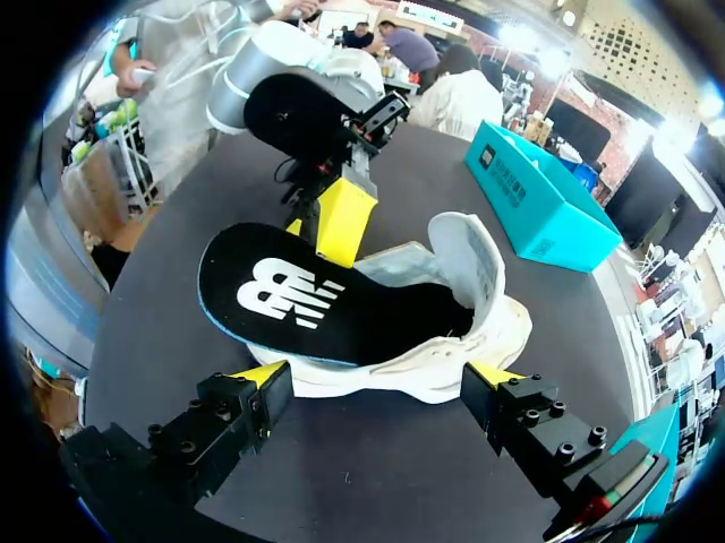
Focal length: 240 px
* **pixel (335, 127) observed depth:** 0.143 meters
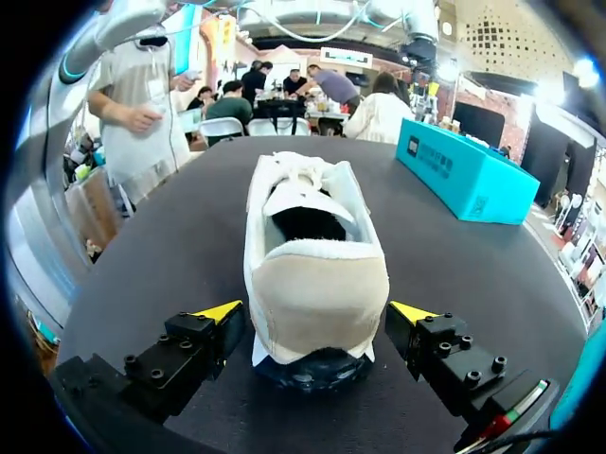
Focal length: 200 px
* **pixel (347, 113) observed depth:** 2.147 meters
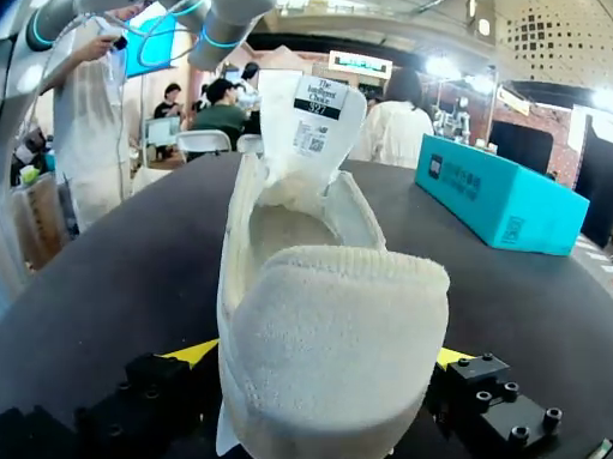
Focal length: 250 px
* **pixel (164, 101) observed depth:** 2.944 meters
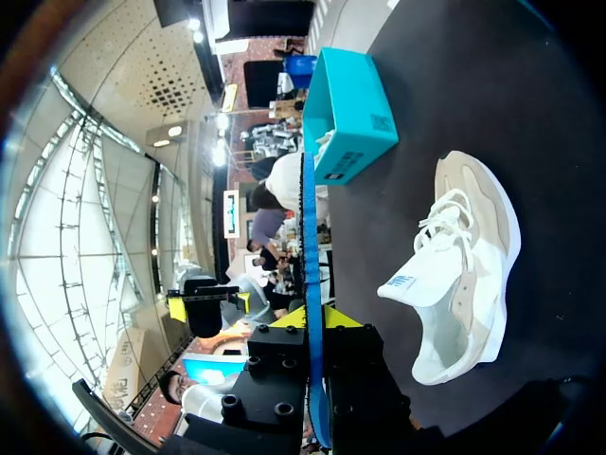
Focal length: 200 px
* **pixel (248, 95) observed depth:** 4.629 meters
